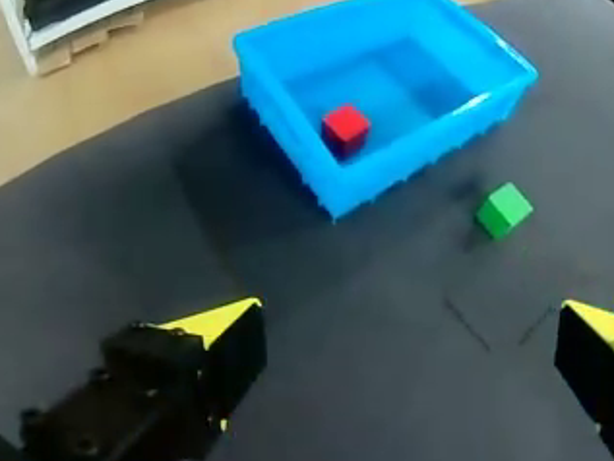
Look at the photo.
farther from viewpoint the point at (328,336) vs the point at (537,146)	the point at (537,146)
farther from viewpoint the point at (461,188) vs the point at (552,454)	the point at (461,188)
farther from viewpoint the point at (113,4) vs the point at (512,405)	the point at (113,4)
the point at (537,146) / the point at (229,258) distance	31.0 centimetres
the point at (229,258) depth from viewpoint	30.4 centimetres
